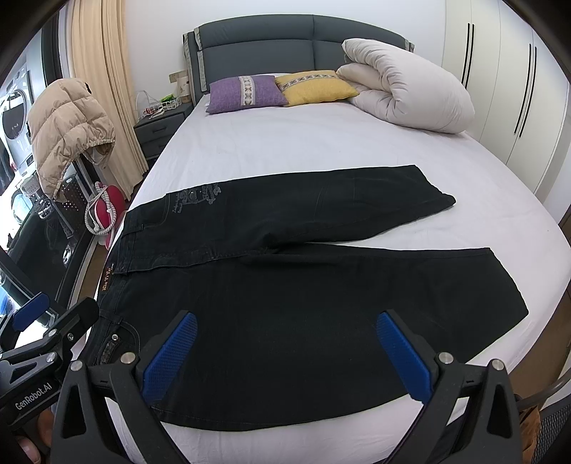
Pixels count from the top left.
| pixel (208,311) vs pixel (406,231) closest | pixel (208,311) |
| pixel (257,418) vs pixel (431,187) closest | pixel (257,418) |
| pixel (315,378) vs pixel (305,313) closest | pixel (315,378) |
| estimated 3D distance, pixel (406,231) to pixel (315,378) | 0.313 m |
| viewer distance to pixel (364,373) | 0.216 m |
